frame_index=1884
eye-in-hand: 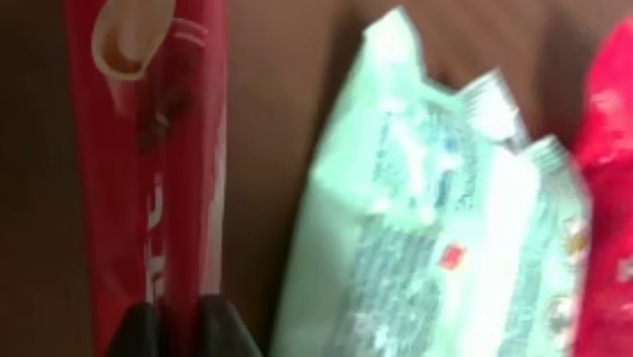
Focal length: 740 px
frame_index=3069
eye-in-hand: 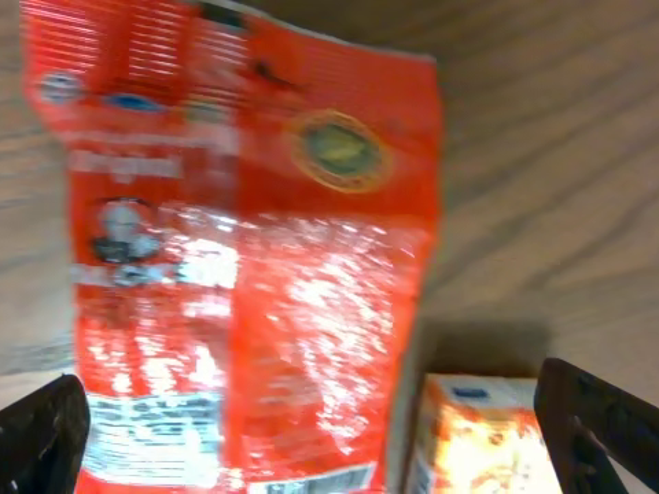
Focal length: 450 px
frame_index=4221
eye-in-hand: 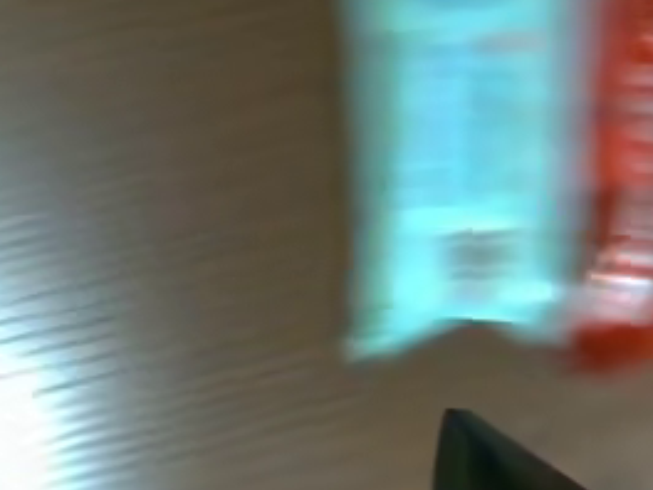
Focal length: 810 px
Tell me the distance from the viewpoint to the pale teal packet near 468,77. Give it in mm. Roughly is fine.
192
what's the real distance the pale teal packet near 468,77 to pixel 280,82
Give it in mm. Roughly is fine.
42
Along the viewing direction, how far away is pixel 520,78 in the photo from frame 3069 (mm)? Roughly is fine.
153
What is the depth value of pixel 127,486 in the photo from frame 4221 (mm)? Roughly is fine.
222
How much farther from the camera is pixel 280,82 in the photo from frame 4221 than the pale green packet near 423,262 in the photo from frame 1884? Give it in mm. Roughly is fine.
27
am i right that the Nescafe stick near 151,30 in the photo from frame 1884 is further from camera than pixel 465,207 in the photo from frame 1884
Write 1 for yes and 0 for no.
0
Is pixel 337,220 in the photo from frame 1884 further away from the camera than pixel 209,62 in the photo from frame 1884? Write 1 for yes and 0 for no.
1
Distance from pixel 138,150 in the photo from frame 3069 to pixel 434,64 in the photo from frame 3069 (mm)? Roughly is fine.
97
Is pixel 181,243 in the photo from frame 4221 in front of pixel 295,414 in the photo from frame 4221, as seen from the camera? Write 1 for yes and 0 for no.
1
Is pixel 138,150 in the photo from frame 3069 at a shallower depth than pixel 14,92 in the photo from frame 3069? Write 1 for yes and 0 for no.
1
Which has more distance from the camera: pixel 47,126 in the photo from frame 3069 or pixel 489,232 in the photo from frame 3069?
pixel 489,232 in the photo from frame 3069
